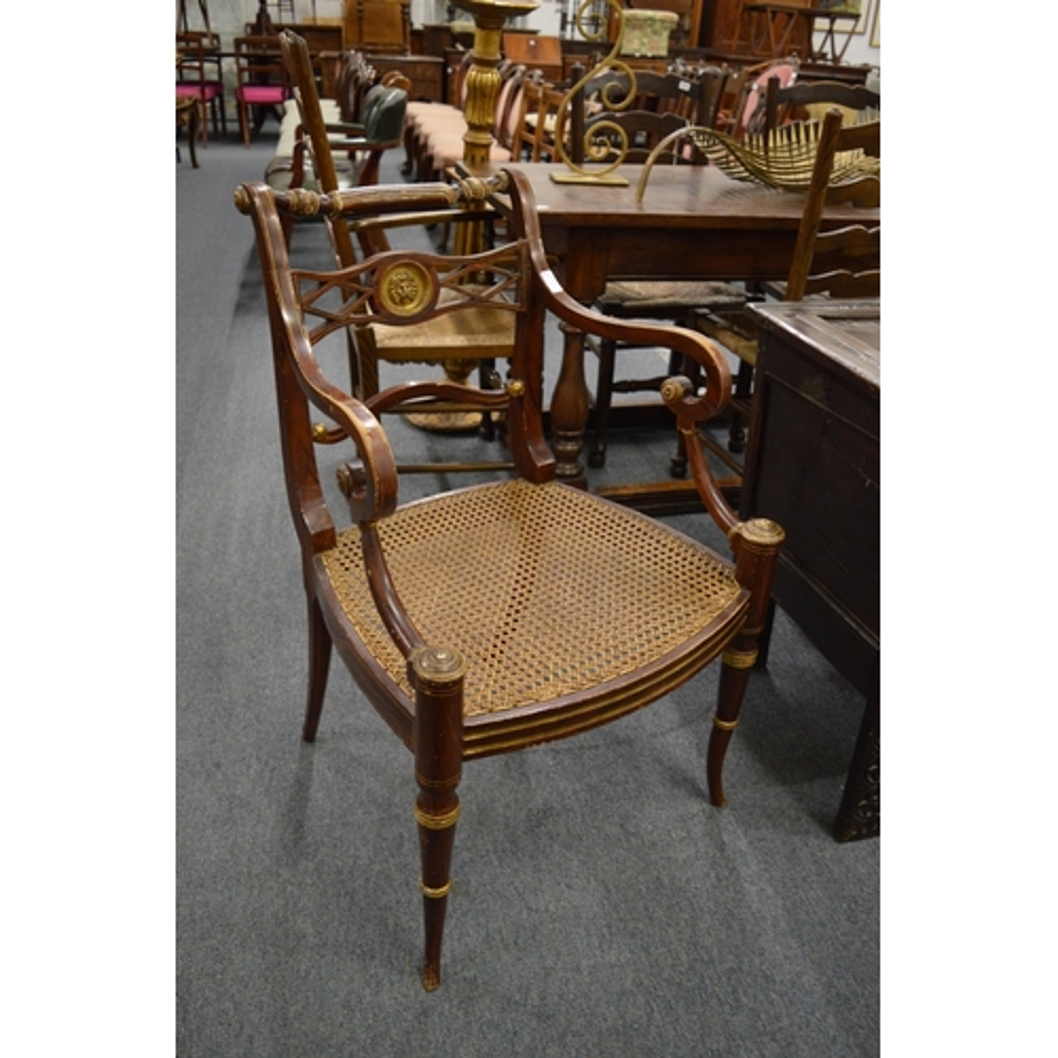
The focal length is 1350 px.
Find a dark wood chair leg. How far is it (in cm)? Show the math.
Pixel: (434, 788)
Edges: (430, 991), (439, 648)
Apparent size = √((439 - 430)² + (991 - 648)²) = 343 px
Actual size ≈ 43.0 cm
Depth = focal length × actual size / apparent size = 1350 × 43.0 / 343 = 169.2 cm
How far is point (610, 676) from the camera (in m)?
1.811
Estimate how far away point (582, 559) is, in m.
2.034
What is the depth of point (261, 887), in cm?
204.2
